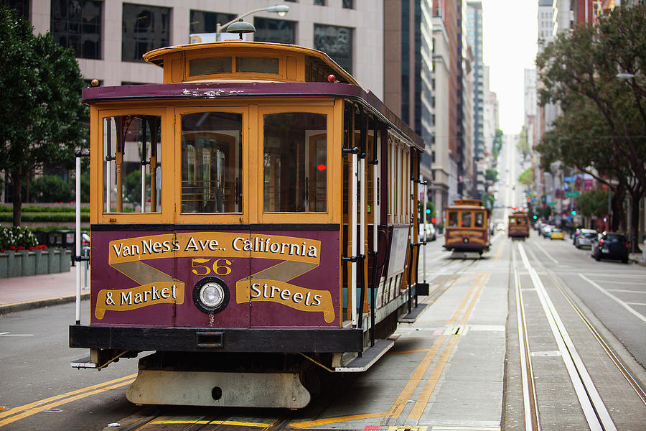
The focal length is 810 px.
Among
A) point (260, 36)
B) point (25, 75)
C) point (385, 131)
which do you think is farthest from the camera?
point (260, 36)

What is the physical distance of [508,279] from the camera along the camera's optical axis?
2800cm

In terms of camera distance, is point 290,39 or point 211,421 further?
point 290,39

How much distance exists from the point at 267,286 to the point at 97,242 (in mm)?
1681

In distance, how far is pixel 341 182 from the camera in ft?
24.0

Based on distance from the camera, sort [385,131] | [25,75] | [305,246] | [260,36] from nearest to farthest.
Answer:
[305,246] → [385,131] → [25,75] → [260,36]

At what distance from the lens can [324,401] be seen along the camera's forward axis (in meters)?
8.66

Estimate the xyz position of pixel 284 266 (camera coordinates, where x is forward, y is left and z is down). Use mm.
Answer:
(7316, 347, 464)

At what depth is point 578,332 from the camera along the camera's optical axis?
14.7 m

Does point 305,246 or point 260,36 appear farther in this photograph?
point 260,36

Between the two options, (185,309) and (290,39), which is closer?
(185,309)

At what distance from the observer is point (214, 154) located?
24.5ft

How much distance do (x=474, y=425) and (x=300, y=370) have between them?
5.70ft

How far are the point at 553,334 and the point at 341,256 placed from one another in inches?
327

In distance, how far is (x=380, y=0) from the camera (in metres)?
61.0

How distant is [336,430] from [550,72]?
40195 millimetres

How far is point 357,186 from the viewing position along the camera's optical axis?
24.7 feet

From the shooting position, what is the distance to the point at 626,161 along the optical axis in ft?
161

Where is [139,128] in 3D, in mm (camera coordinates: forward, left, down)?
(7910, 1793, -846)

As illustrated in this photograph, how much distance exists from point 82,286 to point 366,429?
52.8ft

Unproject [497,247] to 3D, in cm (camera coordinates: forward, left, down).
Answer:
(6544, -1414, 258)

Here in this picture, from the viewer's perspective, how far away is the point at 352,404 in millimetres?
8586

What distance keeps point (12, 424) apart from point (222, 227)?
8.97ft
